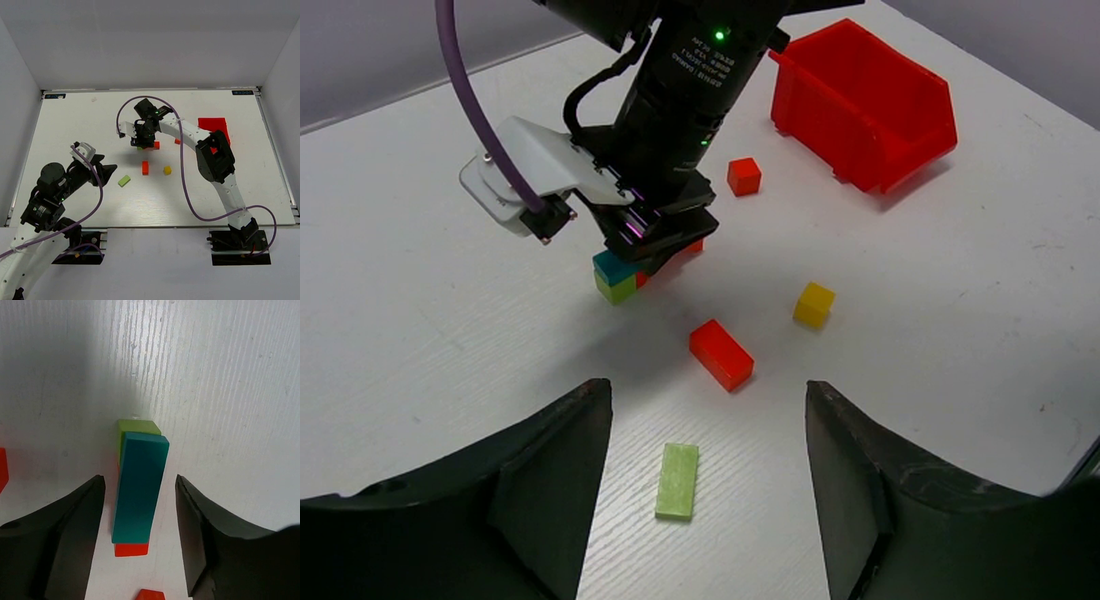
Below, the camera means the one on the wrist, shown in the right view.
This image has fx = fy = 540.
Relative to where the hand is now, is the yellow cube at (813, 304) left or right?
right

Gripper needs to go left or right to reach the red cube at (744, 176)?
right

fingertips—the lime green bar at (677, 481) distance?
about 9.3 inches

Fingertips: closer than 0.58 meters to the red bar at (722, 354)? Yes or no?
yes

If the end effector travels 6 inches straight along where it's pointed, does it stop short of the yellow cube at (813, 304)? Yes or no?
yes

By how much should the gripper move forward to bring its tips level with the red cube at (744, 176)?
about 14.2 inches

